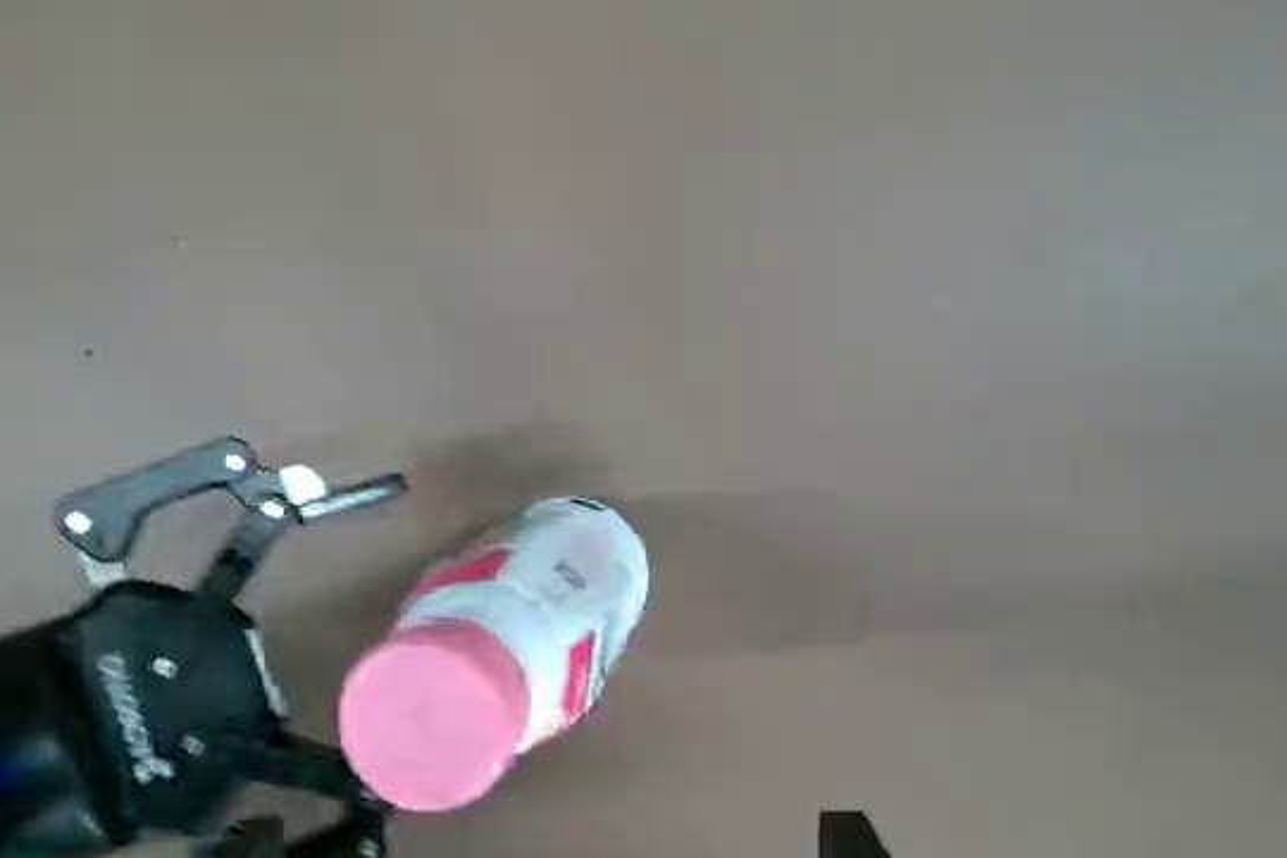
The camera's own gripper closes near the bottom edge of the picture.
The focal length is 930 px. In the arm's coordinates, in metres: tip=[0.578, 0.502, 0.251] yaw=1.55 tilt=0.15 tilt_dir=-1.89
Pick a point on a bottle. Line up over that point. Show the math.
Bottle: pixel (504, 644)
Going straight down, the gripper lands at: (672, 587)
Error right in the picture ≈ -0.024 m
Error up in the picture ≈ 0.016 m, ignoring height (the point only appears below the landing spot because of the viewpoint)
Picture right, in the arm's axes = (cos(yaw), sin(yaw)) = (cos(1.55), sin(1.55)) = (0.021, 1.000)
Picture up, in the arm's axes = (-sin(yaw), cos(yaw)) = (-1.000, 0.021)
Move = error right * picture right + error up * picture up = -0.024 * (0.021, 1.000) + 0.016 * (-1.000, 0.021) = (-0.017, -0.024) m
New position = tip + move = (0.578, 0.502) + (-0.017, -0.024) = (0.561, 0.478) m
Length of the move = sqrt((-0.017)^2 + (-0.024)^2) = 0.029 m
Lined up already (within 0.02 m)? 0.029 >= 0.02, so no
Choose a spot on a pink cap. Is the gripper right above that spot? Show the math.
Pink cap: pixel (434, 699)
Going straight down, the gripper lands at: (672, 587)
Error right in the picture ≈ -0.035 m
Error up in the picture ≈ 0.008 m, ignoring height (the point only appears below the landing spot because of the viewpoint)
Picture right, in the arm's axes = (cos(yaw), sin(yaw)) = (cos(1.55), sin(1.55)) = (0.021, 1.000)
Picture up, in the arm's axes = (-sin(yaw), cos(yaw)) = (-1.000, 0.021)
Move = error right * picture right + error up * picture up = -0.035 * (0.021, 1.000) + 0.008 * (-1.000, 0.021) = (-0.009, -0.035) m
New position = tip + move = (0.578, 0.502) + (-0.009, -0.035) = (0.569, 0.467) m
Length of the move = sqrt((-0.009)^2 + (-0.035)^2) = 0.036 m
Lined up (within 0.02 m)? 0.036 >= 0.02, so no
